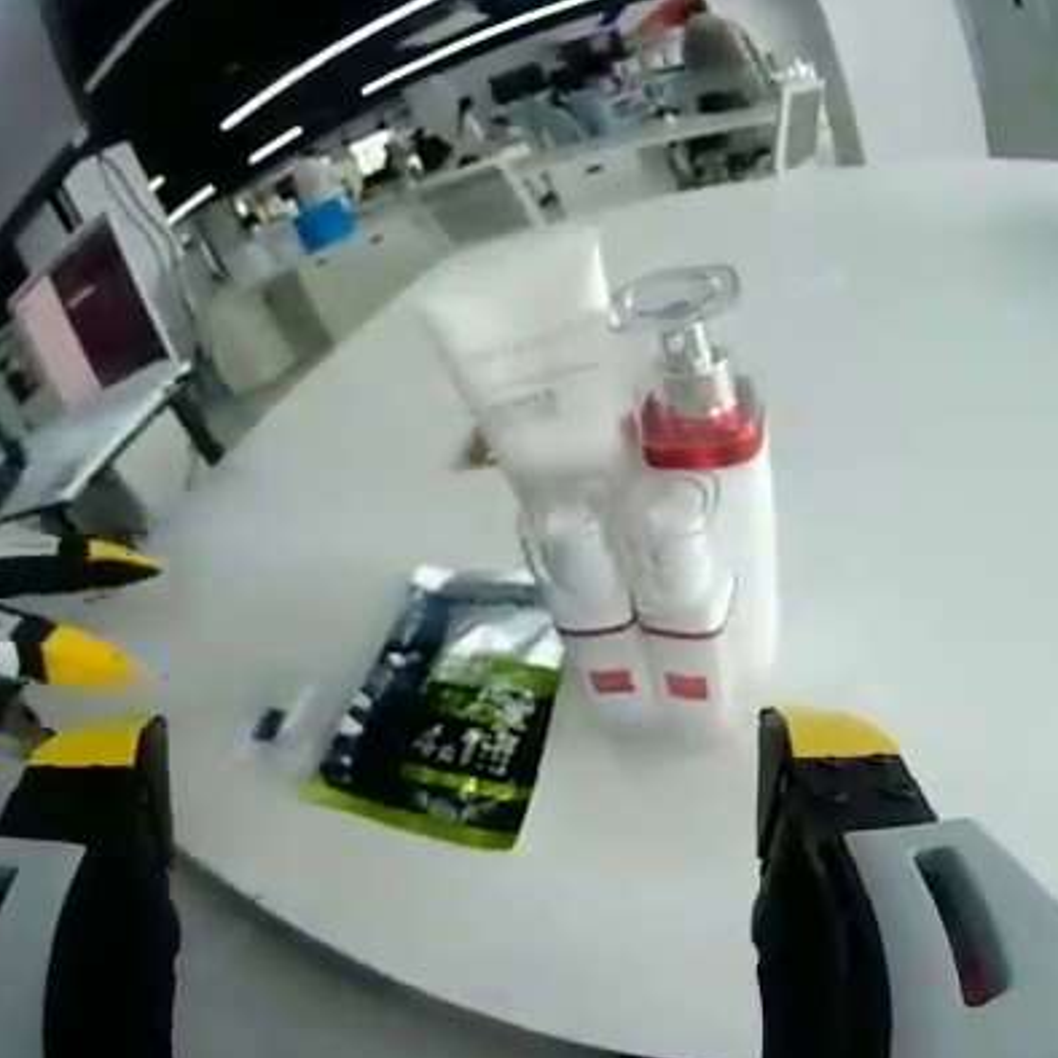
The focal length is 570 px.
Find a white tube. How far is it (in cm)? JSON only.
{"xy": [514, 310], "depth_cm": 16.3}
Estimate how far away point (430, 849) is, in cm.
20.4
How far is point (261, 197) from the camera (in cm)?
421.5
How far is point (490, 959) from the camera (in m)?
0.153
